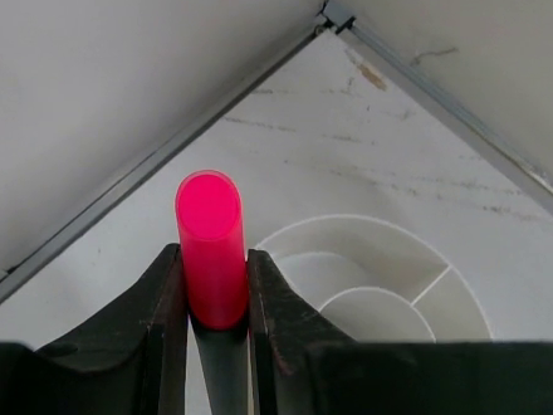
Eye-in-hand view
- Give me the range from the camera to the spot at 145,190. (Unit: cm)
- I'd say 35.5 cm.
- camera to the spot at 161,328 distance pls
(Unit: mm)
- Somewhere near 84 mm.
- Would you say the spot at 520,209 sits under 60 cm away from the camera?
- Yep.
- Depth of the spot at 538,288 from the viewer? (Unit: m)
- The spot at 538,288 sits about 0.377 m away.
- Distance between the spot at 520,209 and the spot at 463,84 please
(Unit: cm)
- The distance is about 11.3 cm.
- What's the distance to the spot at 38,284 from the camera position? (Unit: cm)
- The spot at 38,284 sits about 32.0 cm away.
